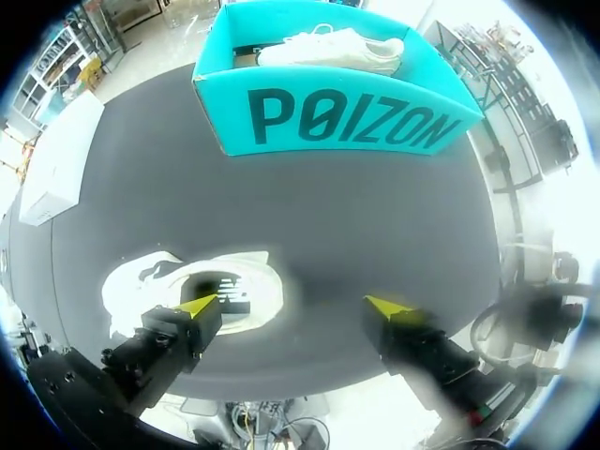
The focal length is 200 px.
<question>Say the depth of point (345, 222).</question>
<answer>The distance from the camera to point (345, 222) is 280 millimeters.</answer>
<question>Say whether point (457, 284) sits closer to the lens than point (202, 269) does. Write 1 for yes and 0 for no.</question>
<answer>0</answer>
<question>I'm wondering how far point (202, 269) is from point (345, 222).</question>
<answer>In the real scene, point (345, 222) and point (202, 269) are separated by 200 millimeters, point to point.</answer>
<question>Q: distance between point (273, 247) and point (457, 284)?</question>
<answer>Point (273, 247) and point (457, 284) sit about 370 millimeters from each other.</answer>
